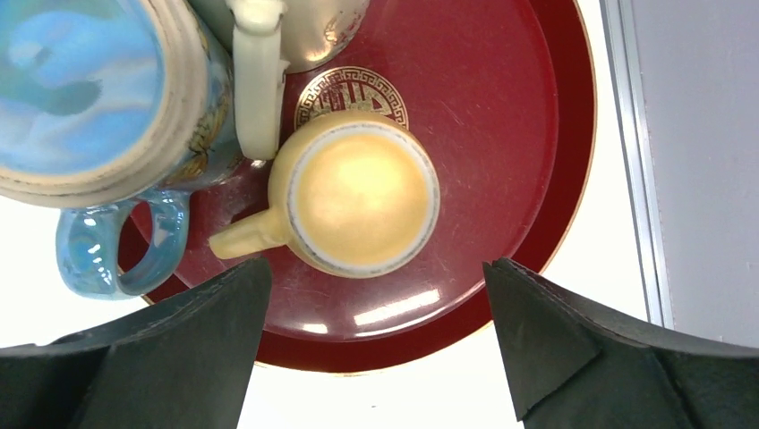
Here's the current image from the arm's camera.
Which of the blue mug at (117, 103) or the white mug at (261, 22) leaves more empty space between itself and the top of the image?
the blue mug

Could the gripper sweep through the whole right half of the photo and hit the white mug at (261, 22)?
no

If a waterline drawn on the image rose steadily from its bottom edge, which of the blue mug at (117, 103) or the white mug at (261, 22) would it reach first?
the blue mug

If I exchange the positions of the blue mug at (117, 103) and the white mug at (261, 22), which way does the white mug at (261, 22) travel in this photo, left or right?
left

